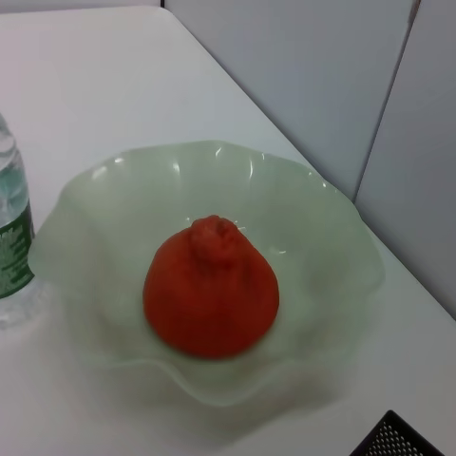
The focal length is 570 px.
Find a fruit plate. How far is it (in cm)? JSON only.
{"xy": [116, 213], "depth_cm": 40.4}
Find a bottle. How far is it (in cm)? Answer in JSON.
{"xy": [10, 208], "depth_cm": 30.9}
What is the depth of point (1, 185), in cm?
29.7
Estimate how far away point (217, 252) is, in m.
0.34
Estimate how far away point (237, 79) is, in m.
0.63
